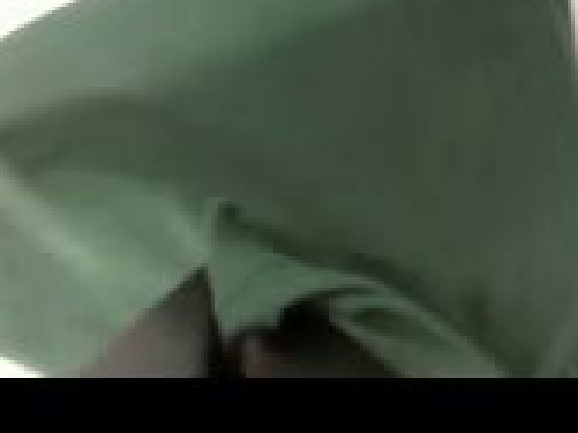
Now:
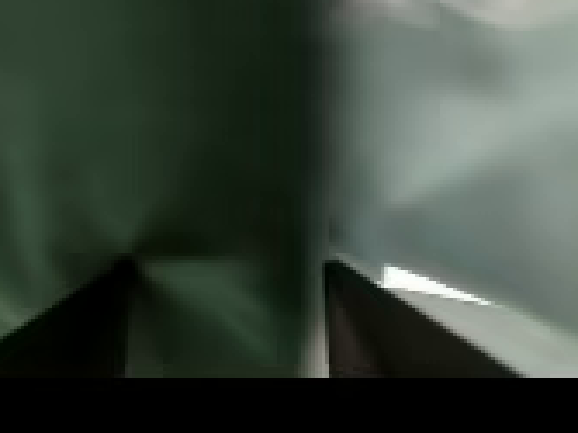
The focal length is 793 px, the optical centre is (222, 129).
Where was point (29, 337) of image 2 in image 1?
on the gripper
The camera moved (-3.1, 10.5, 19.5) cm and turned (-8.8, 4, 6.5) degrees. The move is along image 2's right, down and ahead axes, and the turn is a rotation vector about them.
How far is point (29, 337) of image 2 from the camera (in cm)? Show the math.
Match in image 1: it moves with the camera, so can't triangulate
Depth ≈ 14.4 cm
